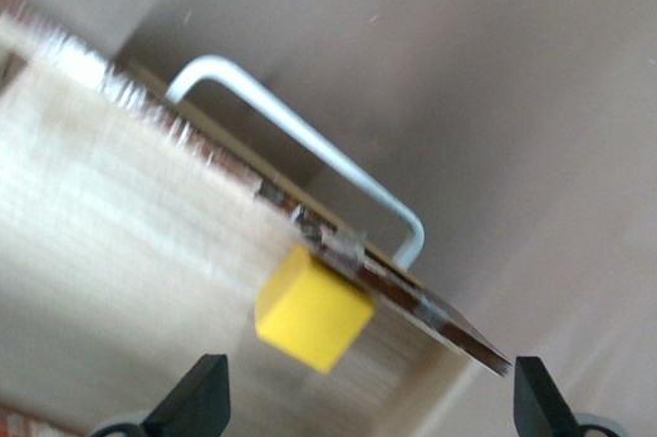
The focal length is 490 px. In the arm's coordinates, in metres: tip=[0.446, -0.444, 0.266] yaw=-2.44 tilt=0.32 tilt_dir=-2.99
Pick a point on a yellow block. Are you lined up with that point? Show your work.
Yellow block: at (312, 310)
Going straight down, the gripper lands at: (327, 262)
Gap right in the image ≈ -0.009 m
Gap up in the image ≈ -0.033 m
Image right, in the arm's axes = (cos(yaw), sin(yaw)) = (cos(-2.44), sin(-2.44)) = (-0.764, -0.645)
Image up, in the arm's axes = (-sin(yaw), cos(yaw)) = (0.645, -0.764)
Move = gap right × image right + gap up × image up = -0.009 × (-0.764, -0.645) + (-0.033) × (0.645, -0.764) = (-0.014, 0.031) m
Target = tip + move = (0.446, -0.444) + (-0.014, 0.031) = (0.432, -0.413) m
Length of the move = √((-0.014)² + 0.031²) = 0.034 m
Lined up (within 0.02 m)? 0.034 ≥ 0.02, so no
